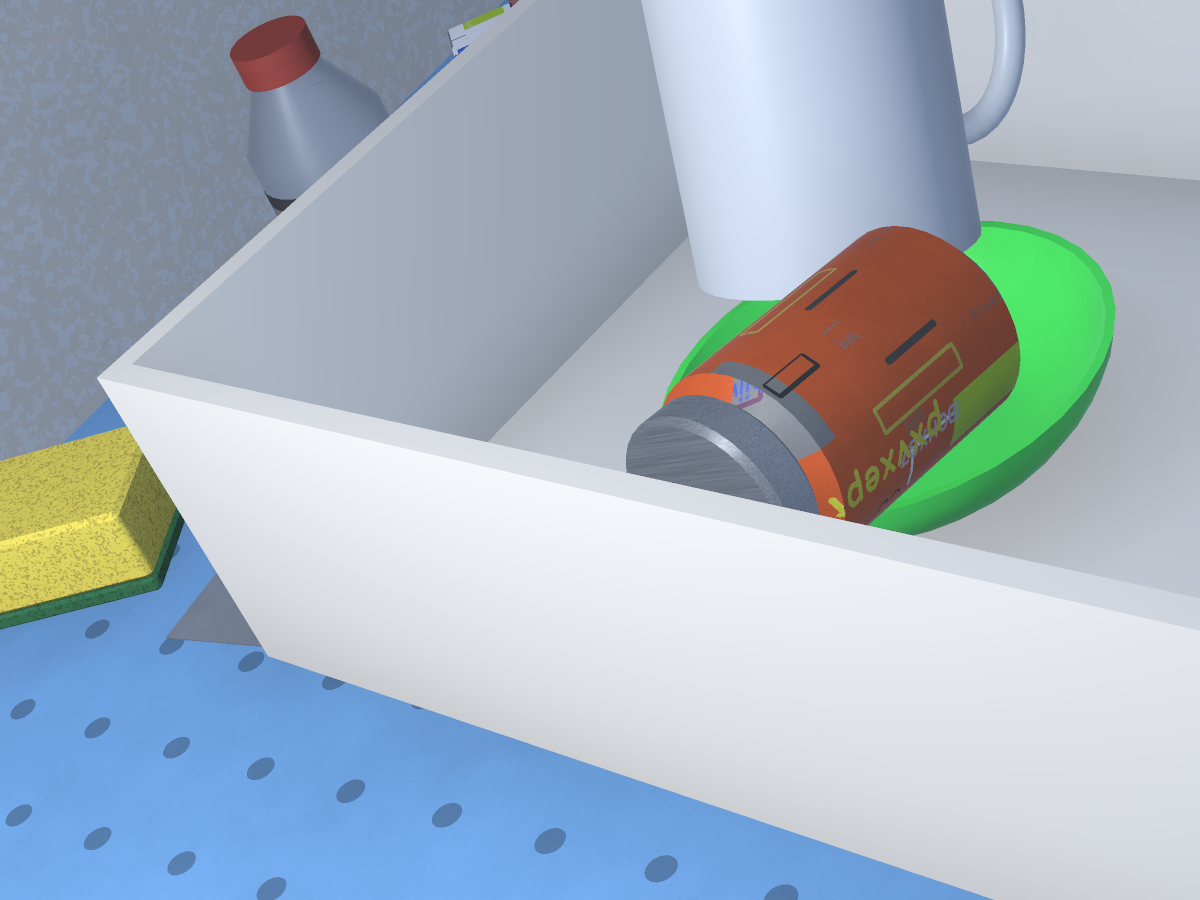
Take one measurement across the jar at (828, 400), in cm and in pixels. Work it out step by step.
Physical size ≈ 6.2 cm
Opposite edges: (761, 316), (902, 492)
Size in the image = √((902 - 761)² + (492 - 316)²) = 226 px
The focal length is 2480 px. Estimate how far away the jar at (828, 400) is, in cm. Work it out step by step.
Distance = focal length · physical size / size in the image = 2480 · 6.2 / 226 = 68.0 cm
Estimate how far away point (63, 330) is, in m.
1.342
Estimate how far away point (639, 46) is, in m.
0.894
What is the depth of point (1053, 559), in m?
0.710
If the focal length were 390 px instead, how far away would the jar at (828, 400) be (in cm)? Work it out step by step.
Distance = focal length · physical size / size in the image = 390 · 6.2 / 226 = 10.7 cm
